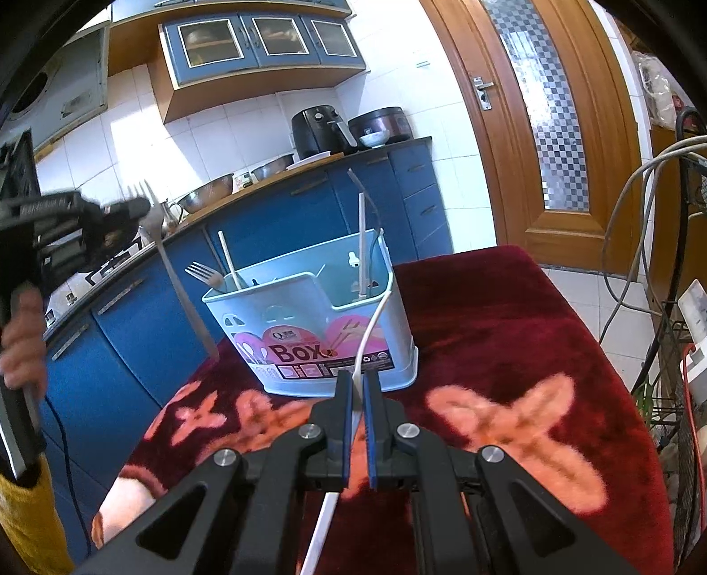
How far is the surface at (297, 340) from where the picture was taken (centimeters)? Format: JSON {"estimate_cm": 24.1}
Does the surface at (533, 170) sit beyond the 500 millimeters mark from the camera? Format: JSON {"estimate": true}
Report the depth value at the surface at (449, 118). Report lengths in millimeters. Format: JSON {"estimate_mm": 1207}
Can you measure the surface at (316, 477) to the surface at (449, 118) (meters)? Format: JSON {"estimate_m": 1.582}
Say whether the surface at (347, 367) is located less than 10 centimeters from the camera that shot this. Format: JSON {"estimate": false}
